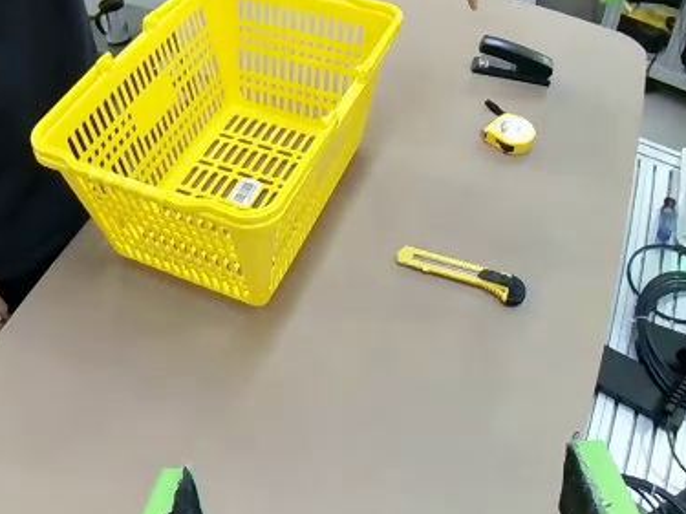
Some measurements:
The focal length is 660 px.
**Question:** For the log: distance between point (652, 326) and point (423, 379) in cm?
**Answer:** 39.8

**Question:** Camera-wise, point (423, 379) or point (602, 134), which is closer?
**Answer:** point (423, 379)

**Question:** For this image, determine the depth of point (681, 61). (Unit: cm)
**Answer:** 230.2

